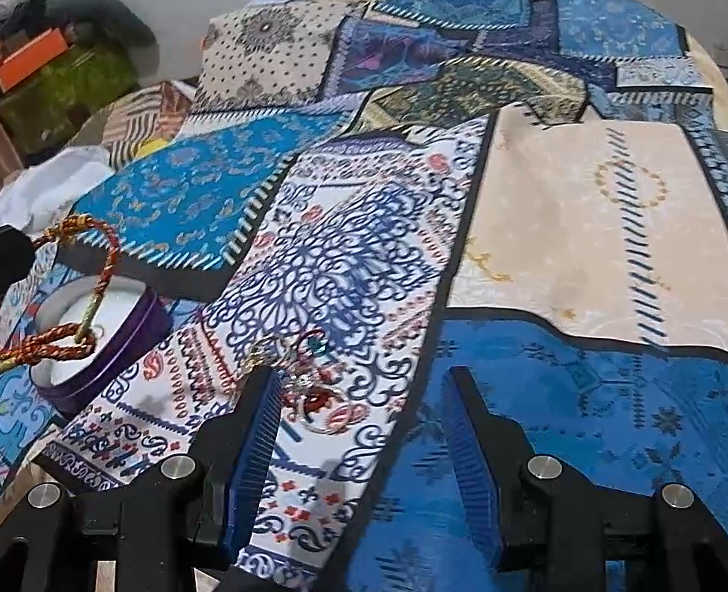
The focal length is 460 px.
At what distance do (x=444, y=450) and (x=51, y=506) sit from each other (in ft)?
0.392

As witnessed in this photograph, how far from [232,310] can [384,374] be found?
0.088 meters

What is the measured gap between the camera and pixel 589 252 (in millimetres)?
235

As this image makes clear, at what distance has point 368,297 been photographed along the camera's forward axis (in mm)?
219

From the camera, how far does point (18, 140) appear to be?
4.540ft

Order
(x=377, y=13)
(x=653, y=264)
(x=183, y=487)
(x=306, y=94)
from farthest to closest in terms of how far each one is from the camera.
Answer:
(x=377, y=13), (x=306, y=94), (x=653, y=264), (x=183, y=487)

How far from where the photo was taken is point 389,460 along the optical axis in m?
0.152

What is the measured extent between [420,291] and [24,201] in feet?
3.064

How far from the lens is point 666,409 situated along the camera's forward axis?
0.151 m

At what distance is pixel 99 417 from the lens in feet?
0.637

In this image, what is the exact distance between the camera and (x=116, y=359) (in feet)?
0.795

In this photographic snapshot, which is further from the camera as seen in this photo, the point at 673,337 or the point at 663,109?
the point at 663,109

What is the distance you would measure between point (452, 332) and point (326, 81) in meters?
0.516

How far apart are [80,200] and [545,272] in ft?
1.393

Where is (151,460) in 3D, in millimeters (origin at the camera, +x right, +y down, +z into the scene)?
(-88, 70, 170)

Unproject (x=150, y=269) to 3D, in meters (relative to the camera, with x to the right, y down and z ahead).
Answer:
(-0.166, -0.019, 0.332)

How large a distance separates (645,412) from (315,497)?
5.06 inches

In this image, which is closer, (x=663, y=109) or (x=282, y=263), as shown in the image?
(x=282, y=263)

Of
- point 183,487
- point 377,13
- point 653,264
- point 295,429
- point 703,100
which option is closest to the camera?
point 183,487

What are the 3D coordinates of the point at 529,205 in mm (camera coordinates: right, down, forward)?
(98, -52, 257)

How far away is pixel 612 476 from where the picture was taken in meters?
0.137

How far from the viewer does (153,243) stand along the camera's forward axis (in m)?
0.347

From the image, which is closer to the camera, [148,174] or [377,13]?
[148,174]
